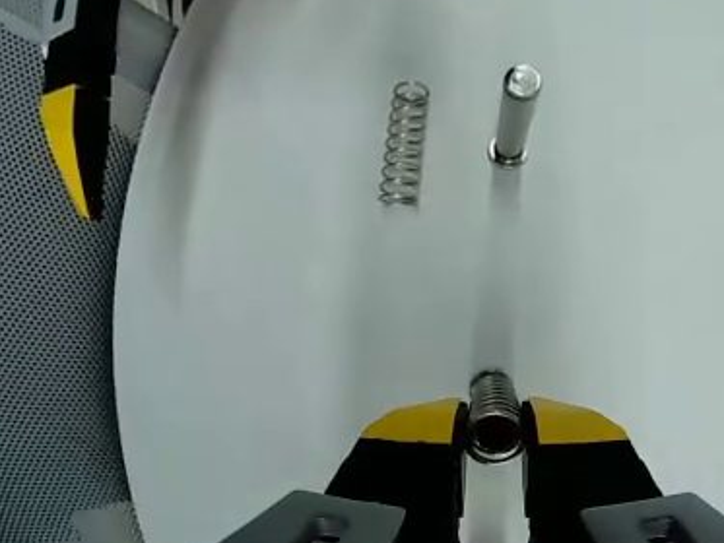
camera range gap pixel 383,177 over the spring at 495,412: 5.2cm.
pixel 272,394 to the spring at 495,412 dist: 9.5cm.
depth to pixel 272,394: 16.9cm.
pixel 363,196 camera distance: 16.9cm.
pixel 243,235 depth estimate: 18.3cm.
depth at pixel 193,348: 18.4cm.
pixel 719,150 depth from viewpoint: 12.9cm.
